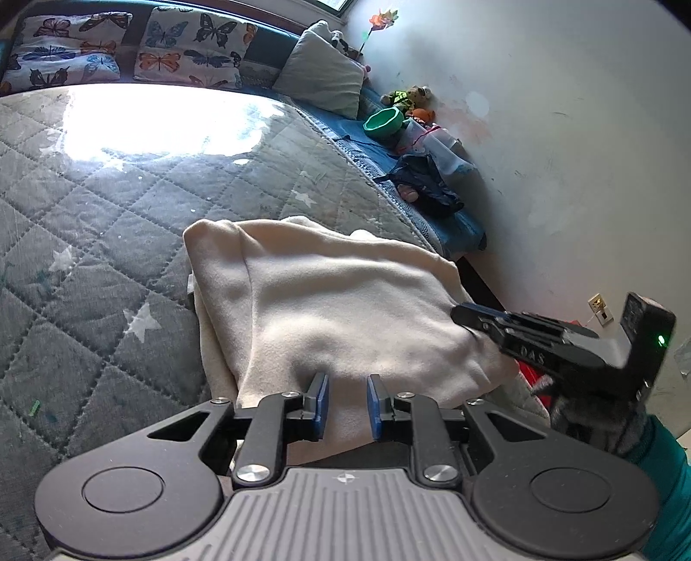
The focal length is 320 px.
In camera coordinates, the surface at (226,245) has a depth of 0.18 m.
The picture puts the surface at (94,220) at a depth of 0.17 m.
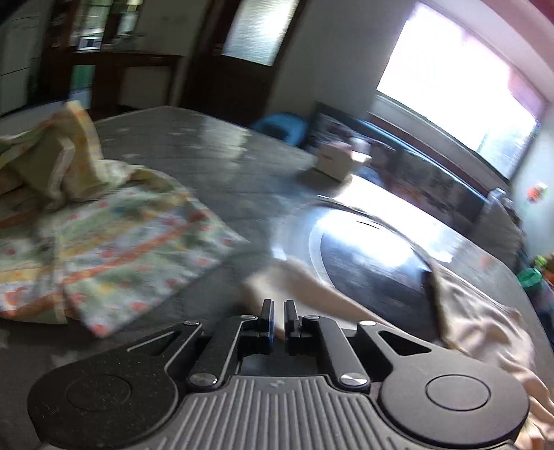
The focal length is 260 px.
In camera coordinates, the surface at (146,303) has a depth of 0.17 m.
The picture puts the surface at (394,106) at a depth of 2.15 m.
